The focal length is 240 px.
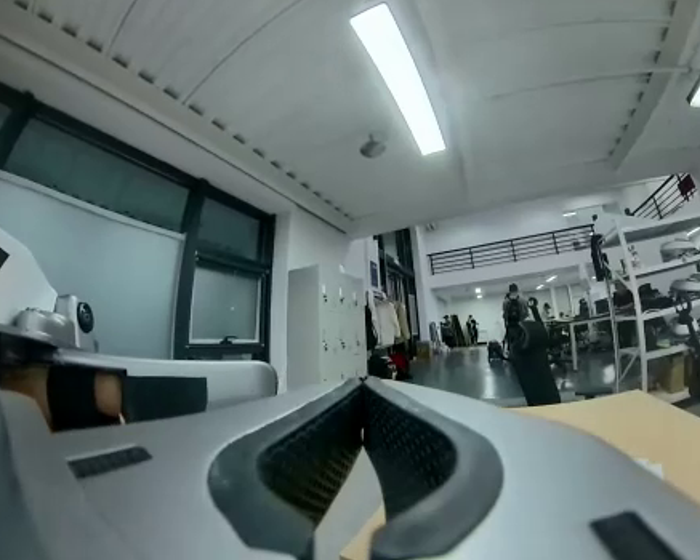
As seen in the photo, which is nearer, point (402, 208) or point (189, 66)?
point (189, 66)

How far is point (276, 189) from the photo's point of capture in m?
2.281

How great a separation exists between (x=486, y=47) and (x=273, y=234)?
254.5 cm

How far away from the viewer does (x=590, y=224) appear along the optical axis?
4033 millimetres

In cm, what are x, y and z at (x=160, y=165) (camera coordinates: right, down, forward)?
(-164.2, -94.9, 167.5)

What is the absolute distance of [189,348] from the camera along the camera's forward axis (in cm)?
171.3

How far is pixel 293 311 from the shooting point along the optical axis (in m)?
2.264

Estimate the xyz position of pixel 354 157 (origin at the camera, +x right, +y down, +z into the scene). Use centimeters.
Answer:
(3.7, -118.1, 217.2)

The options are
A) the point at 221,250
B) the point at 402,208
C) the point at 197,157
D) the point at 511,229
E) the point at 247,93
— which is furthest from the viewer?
the point at 511,229

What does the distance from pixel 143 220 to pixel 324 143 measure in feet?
5.522

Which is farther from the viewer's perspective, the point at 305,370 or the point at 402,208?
the point at 402,208

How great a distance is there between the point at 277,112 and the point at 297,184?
0.954 metres

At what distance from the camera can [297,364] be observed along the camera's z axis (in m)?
2.144

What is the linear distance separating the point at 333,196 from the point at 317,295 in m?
1.374

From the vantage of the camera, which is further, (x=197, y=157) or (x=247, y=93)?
(x=197, y=157)

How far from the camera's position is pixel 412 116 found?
130.1 centimetres

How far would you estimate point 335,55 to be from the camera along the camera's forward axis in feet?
3.813

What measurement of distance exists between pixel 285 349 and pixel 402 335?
2.099m

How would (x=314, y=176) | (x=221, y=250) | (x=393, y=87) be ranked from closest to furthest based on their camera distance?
(x=393, y=87) → (x=221, y=250) → (x=314, y=176)

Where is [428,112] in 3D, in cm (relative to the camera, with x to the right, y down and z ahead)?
(48.0, -103.7, 126.1)

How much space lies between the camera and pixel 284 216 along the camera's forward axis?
2.579 m

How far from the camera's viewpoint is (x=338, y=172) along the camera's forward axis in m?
2.403

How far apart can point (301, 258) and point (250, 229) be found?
675 millimetres
